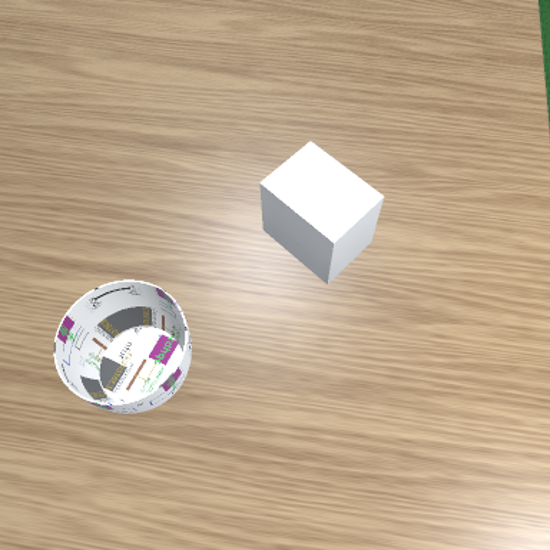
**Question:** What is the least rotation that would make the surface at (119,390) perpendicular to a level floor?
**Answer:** ~90°

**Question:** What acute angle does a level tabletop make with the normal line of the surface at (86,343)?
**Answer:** ~14°

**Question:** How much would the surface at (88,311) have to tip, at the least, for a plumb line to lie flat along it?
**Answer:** ~4°

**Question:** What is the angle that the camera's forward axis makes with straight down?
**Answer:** ~26°

